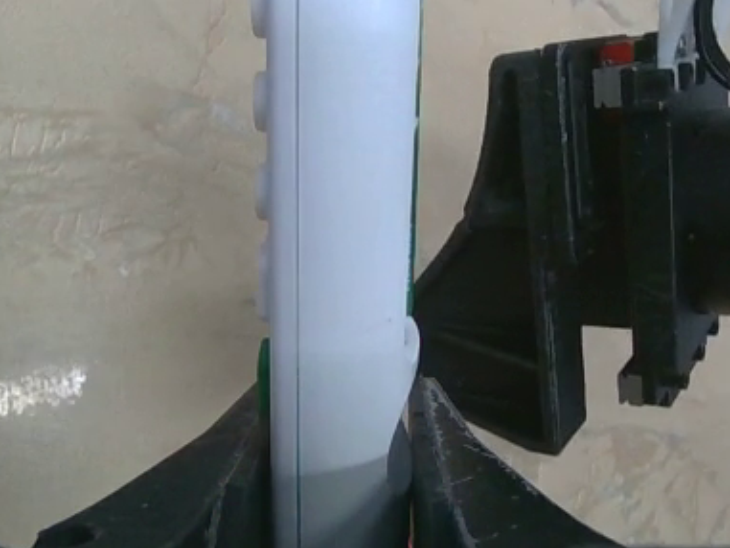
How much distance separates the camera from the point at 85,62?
27.1 centimetres
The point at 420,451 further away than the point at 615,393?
no
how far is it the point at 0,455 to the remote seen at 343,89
18.5 centimetres
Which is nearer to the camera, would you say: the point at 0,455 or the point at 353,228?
the point at 353,228
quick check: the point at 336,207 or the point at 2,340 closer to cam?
the point at 336,207
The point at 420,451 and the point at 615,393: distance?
32.1 centimetres
